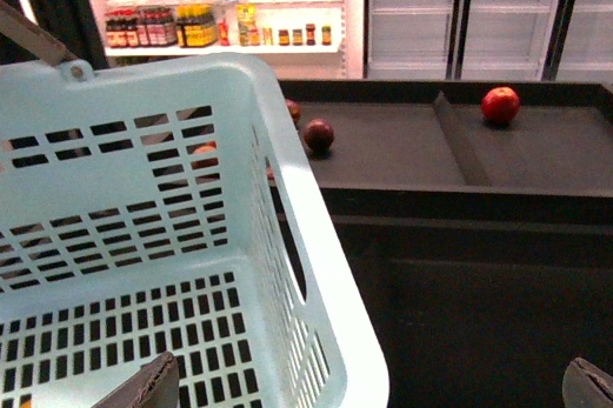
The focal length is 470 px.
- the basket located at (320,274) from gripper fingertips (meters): 0.132
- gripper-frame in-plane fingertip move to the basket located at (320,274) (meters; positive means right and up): -0.014, -0.049
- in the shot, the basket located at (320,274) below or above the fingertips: above
